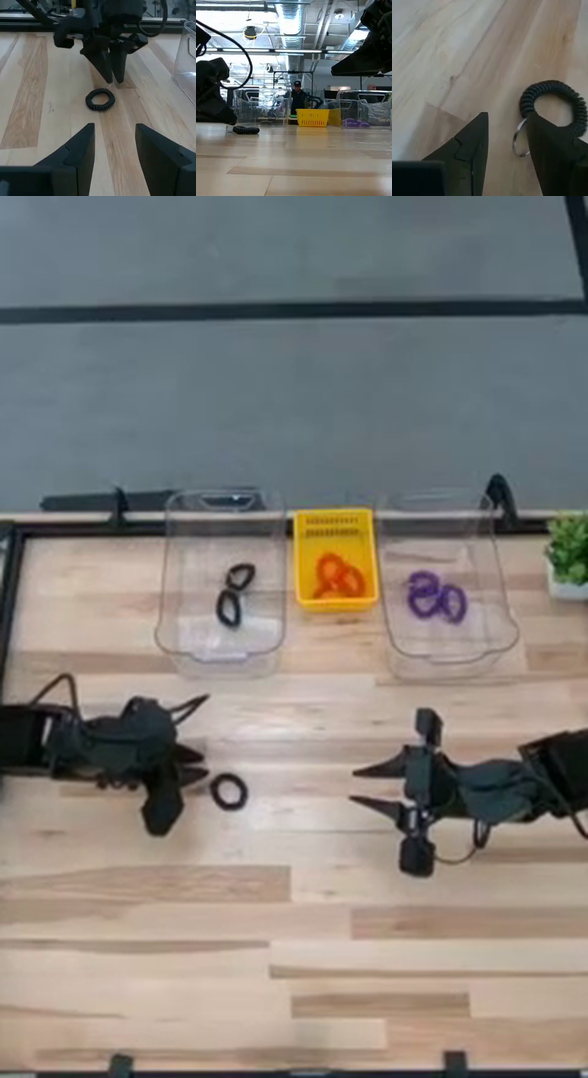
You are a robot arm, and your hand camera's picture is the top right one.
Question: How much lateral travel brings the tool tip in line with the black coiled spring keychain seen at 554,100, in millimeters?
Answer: right: 37 millimeters

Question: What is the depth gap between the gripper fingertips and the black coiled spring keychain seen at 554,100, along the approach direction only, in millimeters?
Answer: about 39 millimeters

